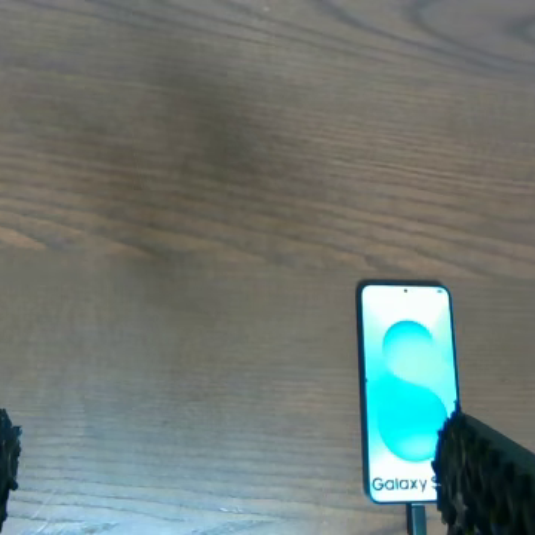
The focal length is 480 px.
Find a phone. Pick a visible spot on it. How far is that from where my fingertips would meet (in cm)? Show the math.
Where the fingertips would meet: at (226, 439), depth ≈ 9.5 cm
Phone: at (403, 306), depth ≈ 36.7 cm
Ahead = object depth - fingertip depth = 36.7 - 9.5 = 27.2 cm
Right of the fingertips ≈ 13.2 cm
Down from the fingertips ≈ -0.4 cm
Distance = sqrt(ahead^2 + right^2 + down^2) = sqrt(27.2^2 + 13.2^2 + (-0.4)^2) = 30.2 cm
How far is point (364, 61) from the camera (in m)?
0.418
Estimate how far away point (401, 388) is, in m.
0.355
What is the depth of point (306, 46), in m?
0.412
